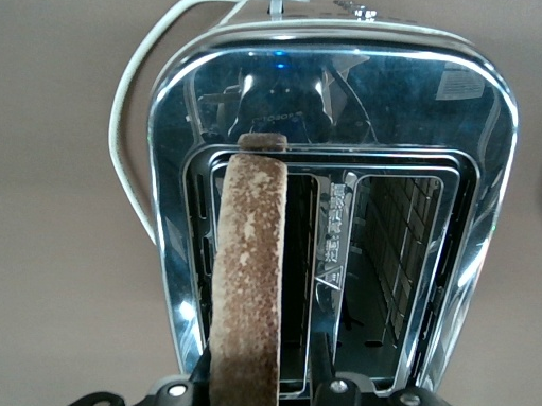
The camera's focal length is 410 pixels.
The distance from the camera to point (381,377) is 235 millimetres.
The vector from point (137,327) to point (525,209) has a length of 419 millimetres.
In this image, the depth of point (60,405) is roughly 525 millimetres.
